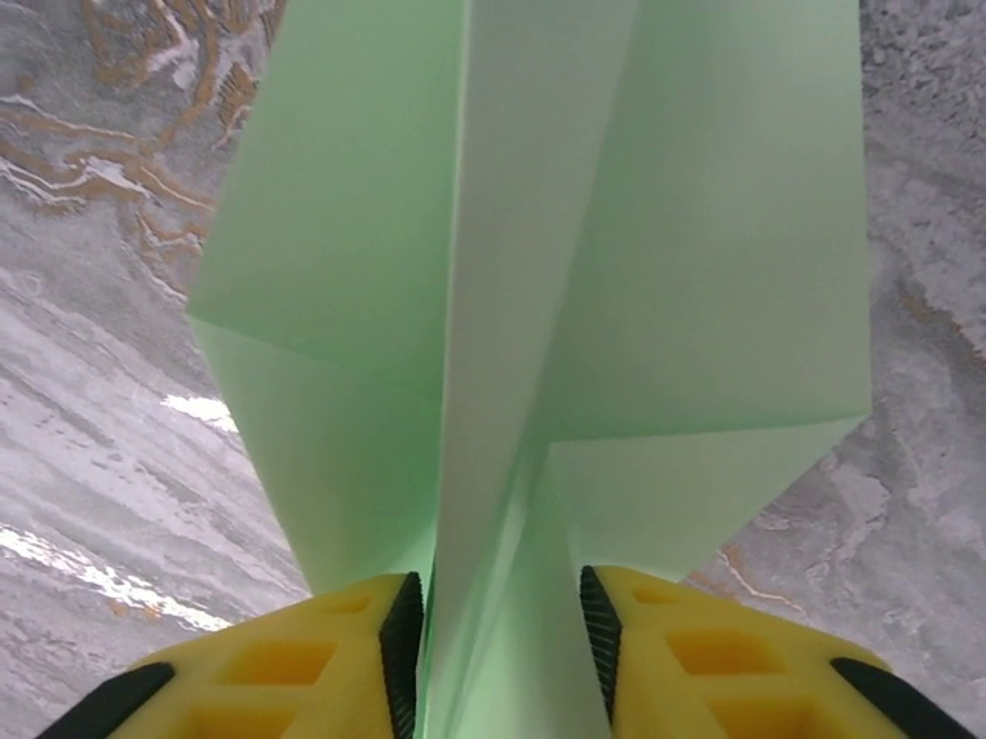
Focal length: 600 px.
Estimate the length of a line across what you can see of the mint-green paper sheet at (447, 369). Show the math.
Physical span ≈ 11.7 cm
Edges: (213, 369), (868, 369)
Span in pixels = 868 - 213 = 655 px
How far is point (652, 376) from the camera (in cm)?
10.1
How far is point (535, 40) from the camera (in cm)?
9.0
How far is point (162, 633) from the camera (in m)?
0.13
